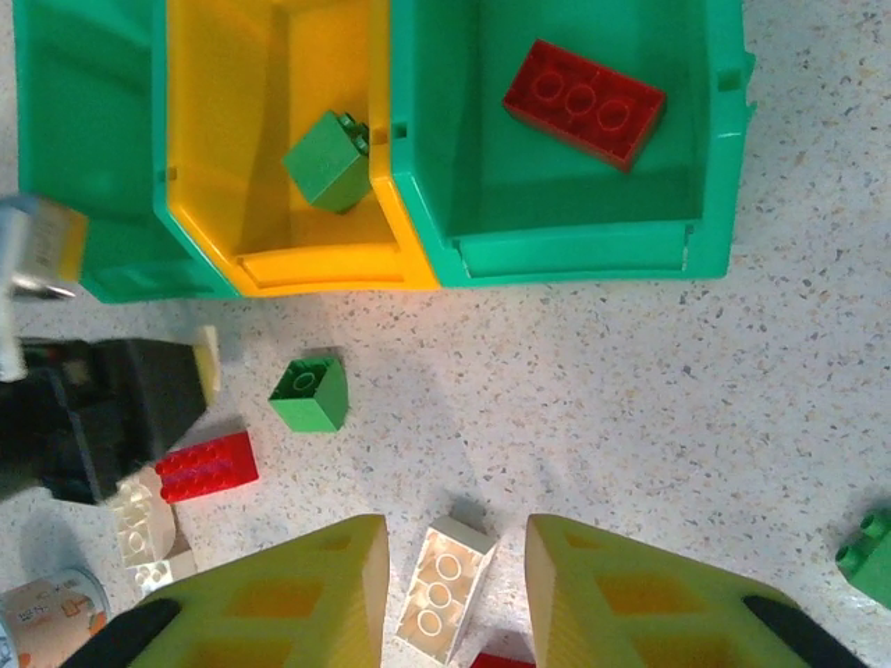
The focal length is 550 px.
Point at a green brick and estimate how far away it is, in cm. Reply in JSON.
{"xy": [330, 160], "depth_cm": 27.3}
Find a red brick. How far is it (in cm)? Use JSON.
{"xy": [585, 98], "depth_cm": 23.9}
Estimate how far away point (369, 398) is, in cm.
30.8
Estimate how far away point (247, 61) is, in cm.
29.3
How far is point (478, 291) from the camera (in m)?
0.282
